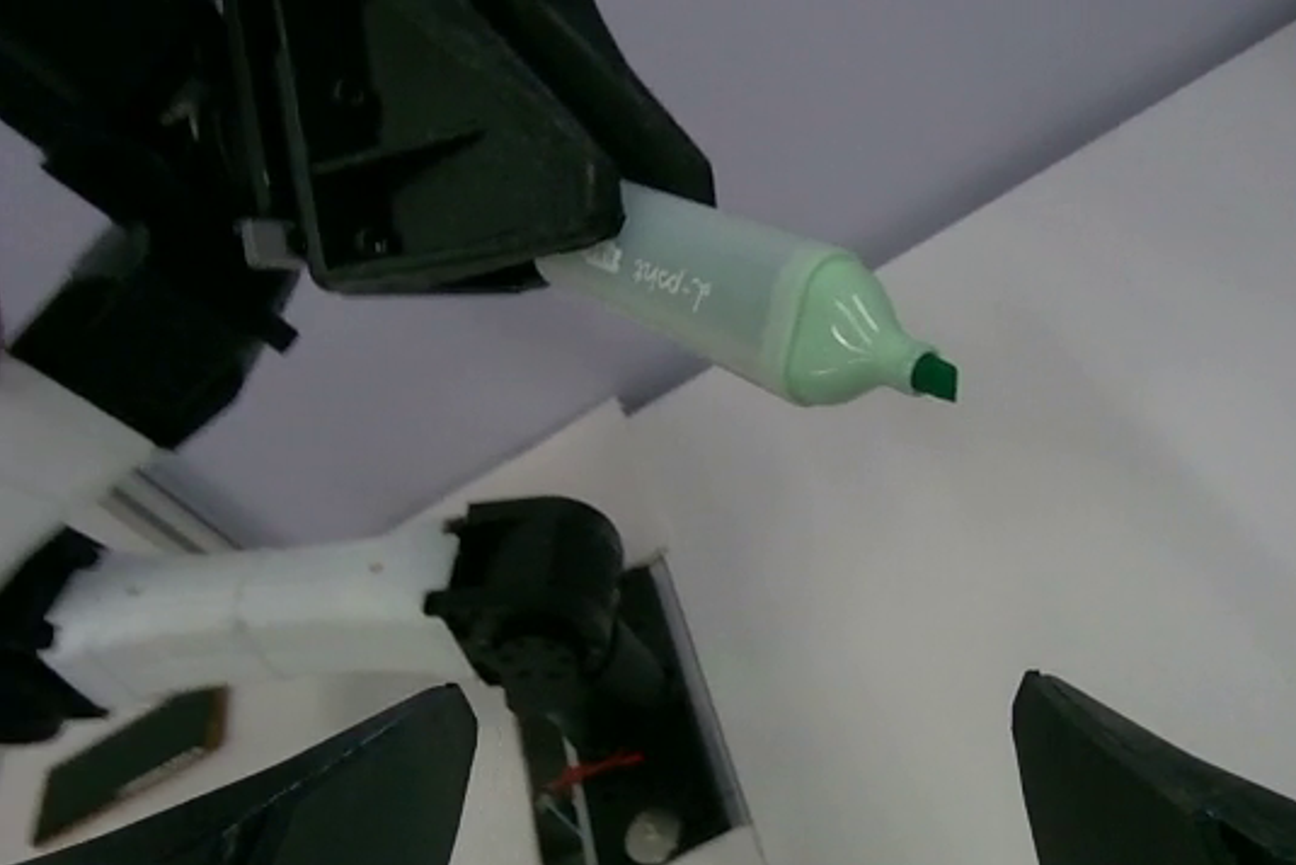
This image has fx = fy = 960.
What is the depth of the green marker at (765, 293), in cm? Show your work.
Real size ≈ 2.2 cm
Endpoints: (728, 368), (794, 236)
Apparent size = √((794 − 728)² + (368 − 236)²) = 148 px
Depth = focal length × real size ÷ apparent size = 960 × 2.2 ÷ 148 = 14.3 cm
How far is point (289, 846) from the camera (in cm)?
9.2
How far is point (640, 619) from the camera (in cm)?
56.6
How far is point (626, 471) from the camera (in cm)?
66.3
